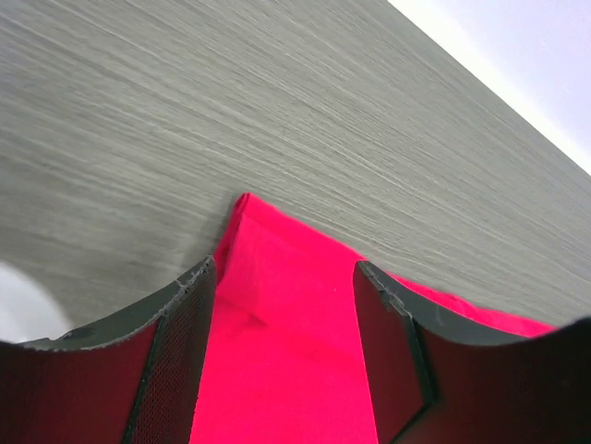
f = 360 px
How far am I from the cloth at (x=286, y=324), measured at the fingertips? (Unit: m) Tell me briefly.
The fingertips are 0.106 metres from the cloth at (x=286, y=324).
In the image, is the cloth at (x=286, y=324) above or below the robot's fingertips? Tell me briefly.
In the image, the cloth at (x=286, y=324) is below the robot's fingertips.
